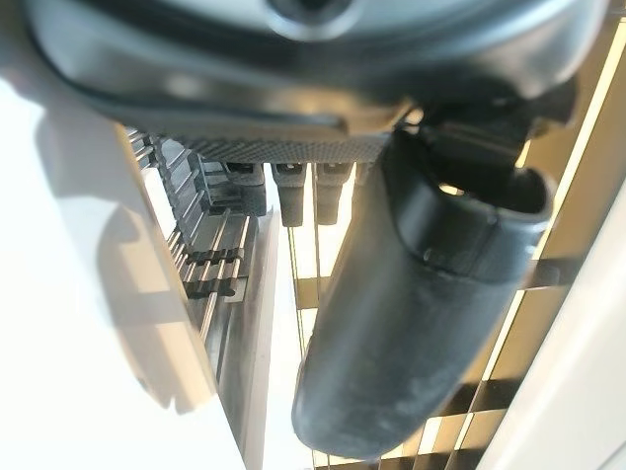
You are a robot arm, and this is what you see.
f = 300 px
pixel (489, 172) depth value	60 mm
pixel (34, 382) depth estimate	64 mm
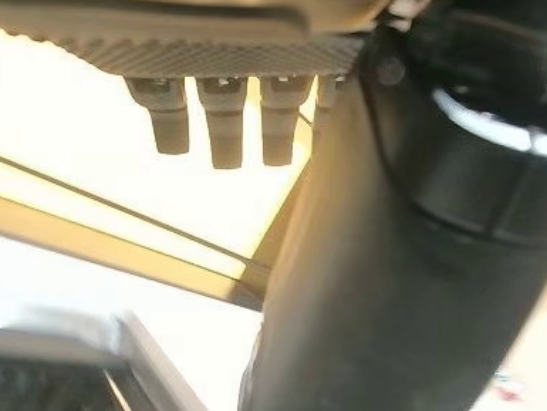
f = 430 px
pixel (505, 272) depth value	56 mm
pixel (344, 248) depth estimate	62 mm
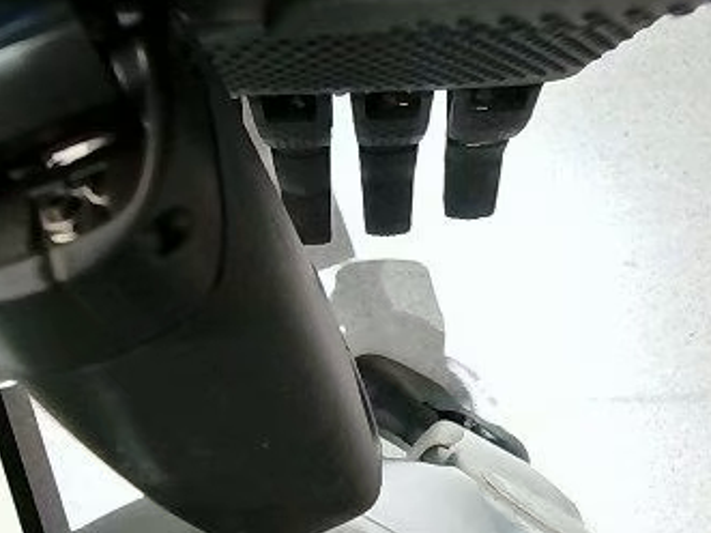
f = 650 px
pixel (619, 463) depth value	580 mm
pixel (323, 22) depth estimate	64 mm
